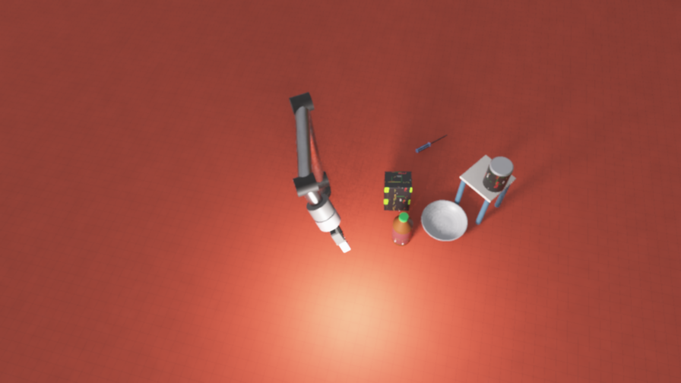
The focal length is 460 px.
camera to the can at pixel column 498, row 174 distance pls
Report lengths in m.
1.42 m

Depth reading at the surface at column 673, row 106? Report lengths in m.
1.88 m

Tell me how far it is between the can at pixel column 498, row 174 and the box at pixel column 397, row 191. Report lengths in m.
0.34 m

Give me the depth of the box at pixel column 397, row 191. Report lengths in m.
1.59 m

Is the surface at column 125, row 68 or is the surface at column 391, row 201 the farther one from the camera?
the surface at column 125, row 68

